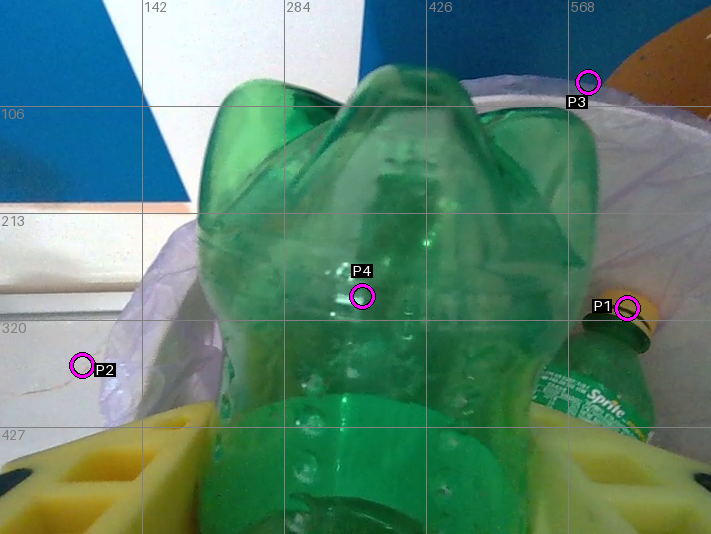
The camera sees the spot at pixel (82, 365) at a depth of 40.0 centimetres.
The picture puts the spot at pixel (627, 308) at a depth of 21.7 centimetres.
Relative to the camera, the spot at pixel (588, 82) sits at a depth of 25.4 centimetres.
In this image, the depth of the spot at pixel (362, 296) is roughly 6.7 centimetres.
